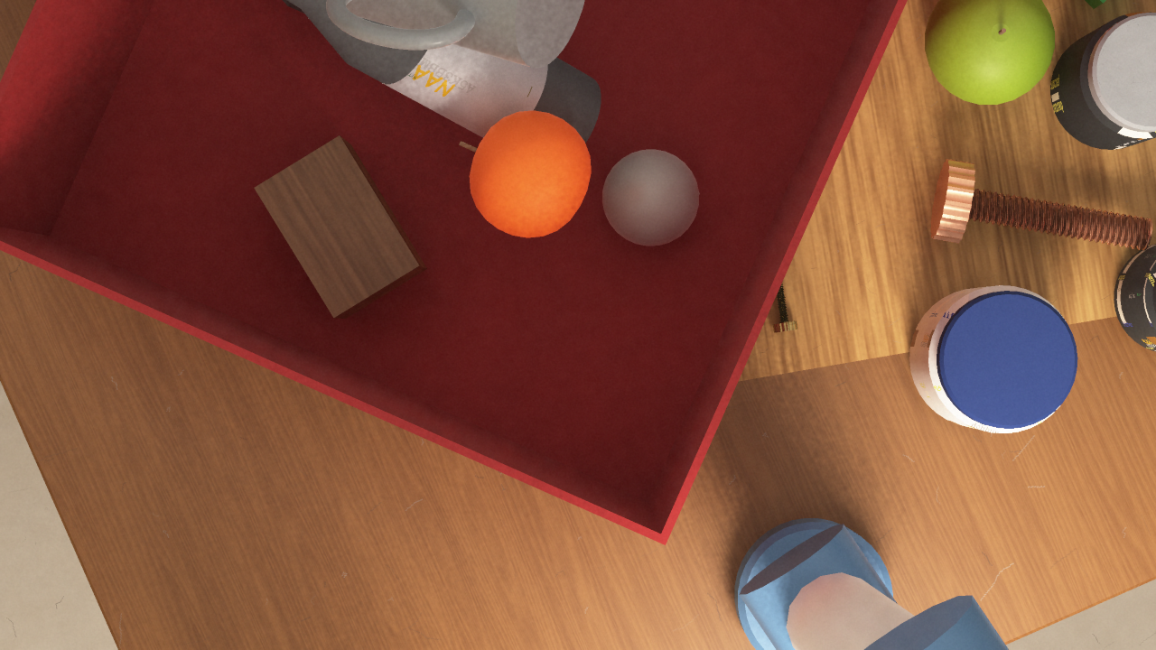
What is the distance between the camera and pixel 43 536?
88.92 inches

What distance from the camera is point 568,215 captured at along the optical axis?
1231 millimetres

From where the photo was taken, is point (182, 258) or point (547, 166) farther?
point (182, 258)

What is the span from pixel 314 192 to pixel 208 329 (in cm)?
15.5

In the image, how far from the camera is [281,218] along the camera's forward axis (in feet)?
4.231

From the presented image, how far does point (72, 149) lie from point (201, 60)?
0.096m

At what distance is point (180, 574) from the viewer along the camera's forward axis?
1.360 metres

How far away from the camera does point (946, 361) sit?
126.0cm

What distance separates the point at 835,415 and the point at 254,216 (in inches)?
14.49

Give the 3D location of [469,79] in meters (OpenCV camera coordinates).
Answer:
(-0.059, -0.133, 1.236)

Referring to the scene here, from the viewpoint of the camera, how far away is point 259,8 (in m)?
1.358

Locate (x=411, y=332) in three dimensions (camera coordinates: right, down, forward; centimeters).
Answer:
(-10.0, 0.5, 135.7)

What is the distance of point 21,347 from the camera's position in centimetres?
136.0

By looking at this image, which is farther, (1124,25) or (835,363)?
(835,363)

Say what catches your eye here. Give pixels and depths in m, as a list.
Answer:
- ball (650, 197): 1.301 m
- block (340, 227): 1.290 m

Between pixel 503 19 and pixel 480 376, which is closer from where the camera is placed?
pixel 503 19

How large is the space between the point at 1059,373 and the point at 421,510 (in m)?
0.384

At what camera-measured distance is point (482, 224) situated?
135.8 cm
